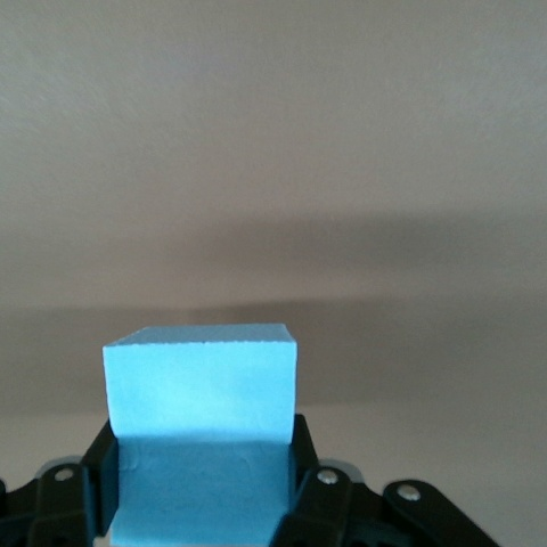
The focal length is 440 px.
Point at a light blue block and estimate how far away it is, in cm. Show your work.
Position in the image: (203, 396)
Edge pixels: (116, 435), (290, 434)
Apparent span = √((290 - 116)² + (435 - 434)²) = 174 px
True span ≈ 5.3 cm
Distance from the camera = focal length · true span / apparent span = 440 · 5.3 / 174 = 13.4 cm
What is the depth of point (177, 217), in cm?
23.7
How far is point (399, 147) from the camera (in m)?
0.232
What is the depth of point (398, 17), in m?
0.217
